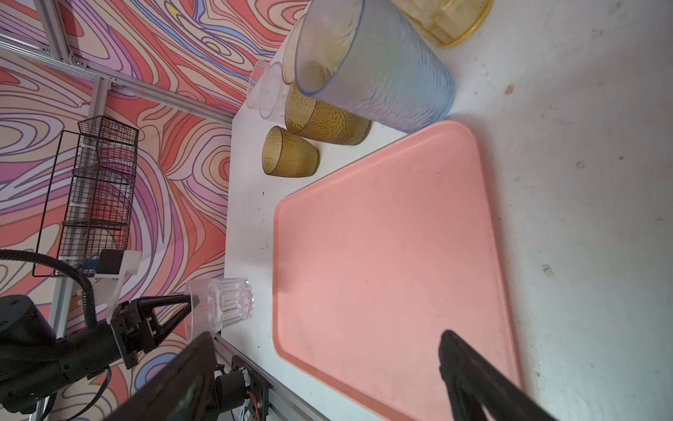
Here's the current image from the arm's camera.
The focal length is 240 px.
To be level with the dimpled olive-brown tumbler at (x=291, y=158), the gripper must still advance 29.6 cm.
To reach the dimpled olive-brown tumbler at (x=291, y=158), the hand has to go left.
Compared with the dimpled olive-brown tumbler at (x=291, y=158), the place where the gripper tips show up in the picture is lower.
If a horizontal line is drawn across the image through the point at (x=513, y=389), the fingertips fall above it.
